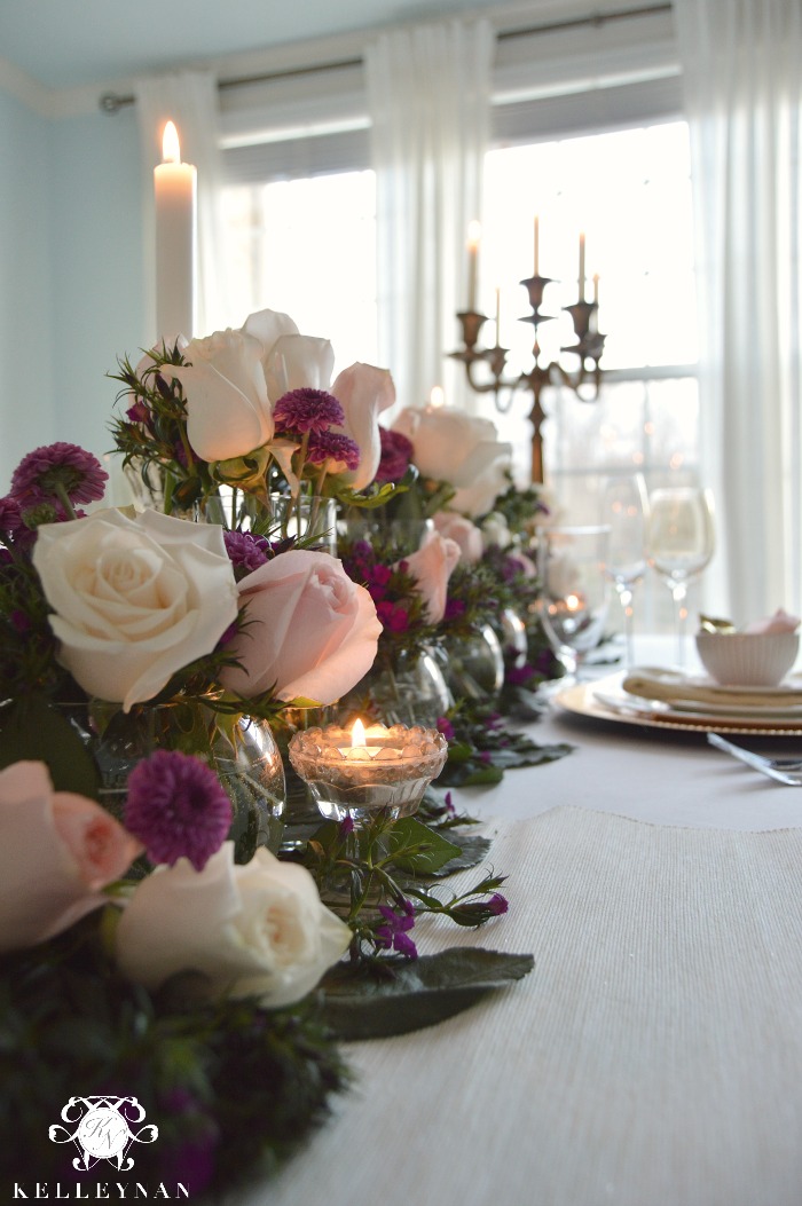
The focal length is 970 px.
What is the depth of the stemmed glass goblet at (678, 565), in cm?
139.7
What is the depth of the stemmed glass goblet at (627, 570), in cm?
139.6
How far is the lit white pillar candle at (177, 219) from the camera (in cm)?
68.5
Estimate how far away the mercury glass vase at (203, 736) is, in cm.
45.7
